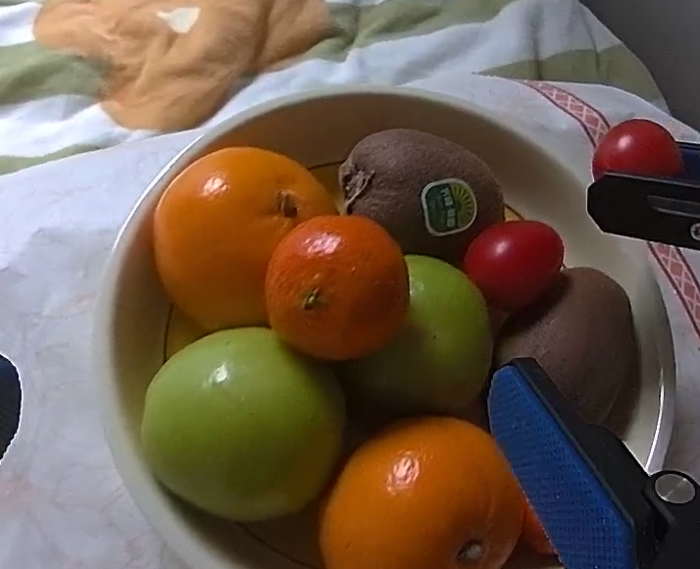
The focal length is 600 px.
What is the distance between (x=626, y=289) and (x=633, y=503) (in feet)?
0.519

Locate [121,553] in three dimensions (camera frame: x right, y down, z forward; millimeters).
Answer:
(-69, 89, 170)

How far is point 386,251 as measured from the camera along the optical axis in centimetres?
15.1

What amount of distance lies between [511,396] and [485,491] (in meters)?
0.044

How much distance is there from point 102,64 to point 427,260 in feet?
1.371

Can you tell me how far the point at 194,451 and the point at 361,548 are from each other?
0.048 metres

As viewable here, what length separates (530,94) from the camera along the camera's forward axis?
301 millimetres

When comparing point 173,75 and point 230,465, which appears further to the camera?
point 173,75

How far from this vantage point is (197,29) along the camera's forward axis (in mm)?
497

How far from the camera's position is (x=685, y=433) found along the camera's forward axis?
0.745 ft

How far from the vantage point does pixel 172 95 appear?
1.550 feet

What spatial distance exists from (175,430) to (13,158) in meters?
0.367

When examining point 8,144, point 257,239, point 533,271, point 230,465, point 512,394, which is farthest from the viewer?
point 8,144

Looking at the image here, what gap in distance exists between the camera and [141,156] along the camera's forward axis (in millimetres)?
253

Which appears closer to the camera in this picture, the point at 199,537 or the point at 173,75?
the point at 199,537

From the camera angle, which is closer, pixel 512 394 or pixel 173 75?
pixel 512 394

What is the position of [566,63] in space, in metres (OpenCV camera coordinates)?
(0.214, -0.202, 0.527)

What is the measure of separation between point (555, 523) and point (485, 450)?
0.061m

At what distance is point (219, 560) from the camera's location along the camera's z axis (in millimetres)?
148

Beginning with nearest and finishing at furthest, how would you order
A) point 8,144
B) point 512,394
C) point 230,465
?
point 512,394
point 230,465
point 8,144

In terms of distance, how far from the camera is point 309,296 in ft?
0.469

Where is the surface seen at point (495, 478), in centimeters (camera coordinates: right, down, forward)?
(3.9, 5.1, 14.9)

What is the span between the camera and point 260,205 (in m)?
0.168
